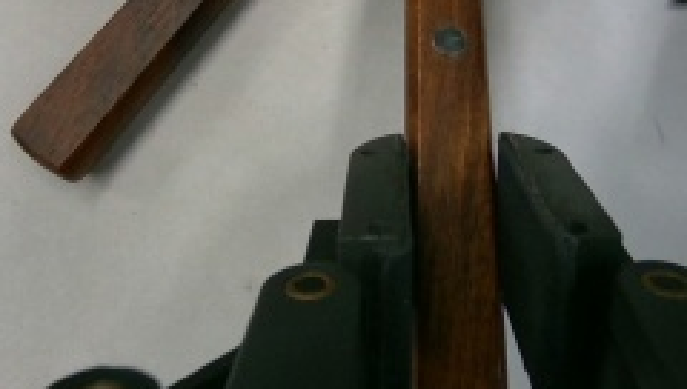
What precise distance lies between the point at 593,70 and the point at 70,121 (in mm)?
108

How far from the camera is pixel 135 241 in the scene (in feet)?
0.441

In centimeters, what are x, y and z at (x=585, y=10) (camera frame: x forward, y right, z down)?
(12.9, 5.3, -4.0)

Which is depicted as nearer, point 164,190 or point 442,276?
point 442,276

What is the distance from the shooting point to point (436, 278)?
0.086 m

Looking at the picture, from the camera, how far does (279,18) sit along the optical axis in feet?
0.441

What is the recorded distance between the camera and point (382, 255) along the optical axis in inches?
2.83

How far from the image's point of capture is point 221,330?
132 millimetres

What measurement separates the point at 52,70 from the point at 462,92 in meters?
0.094

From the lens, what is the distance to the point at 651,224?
4.94 inches

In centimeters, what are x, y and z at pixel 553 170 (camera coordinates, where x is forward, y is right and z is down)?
(8.3, 2.9, -0.3)

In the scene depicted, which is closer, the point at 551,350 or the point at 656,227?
the point at 551,350

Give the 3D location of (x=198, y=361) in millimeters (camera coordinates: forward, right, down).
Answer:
(132, -29, 34)

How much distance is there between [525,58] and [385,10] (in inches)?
1.27

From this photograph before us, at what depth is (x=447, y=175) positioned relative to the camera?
8.7 centimetres

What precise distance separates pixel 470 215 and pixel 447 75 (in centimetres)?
2.1

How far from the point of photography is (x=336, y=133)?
0.434ft

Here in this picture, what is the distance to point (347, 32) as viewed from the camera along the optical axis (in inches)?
5.24

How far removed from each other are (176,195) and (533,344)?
0.277 ft

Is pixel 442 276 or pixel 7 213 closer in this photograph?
pixel 442 276

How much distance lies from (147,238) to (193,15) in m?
0.047
